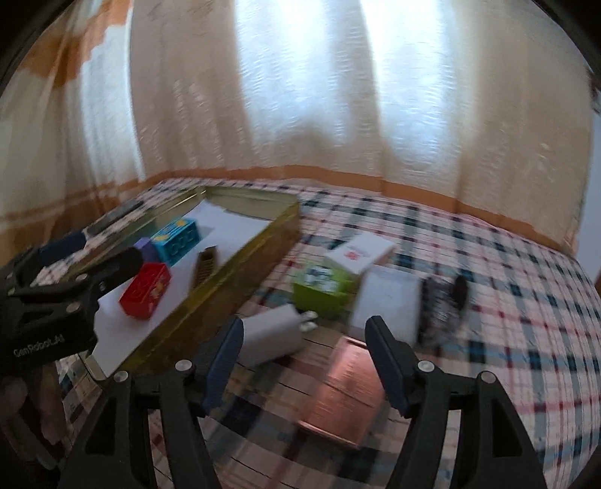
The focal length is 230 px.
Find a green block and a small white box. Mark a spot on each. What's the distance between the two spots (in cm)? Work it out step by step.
Green block: pixel (320, 289), depth ≈ 18.2 cm
Small white box: pixel (355, 255), depth ≈ 22.4 cm
Difference across the image ≈ 4.7 cm
Depth difference = 22.4 - 18.2 = 4.2 cm
Total distance = √(difference across the image² + depth difference²) = √(4.7² + 4.2²) = 6.3 cm
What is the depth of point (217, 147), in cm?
49.4
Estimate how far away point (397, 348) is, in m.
0.083
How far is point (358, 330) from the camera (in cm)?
16.4
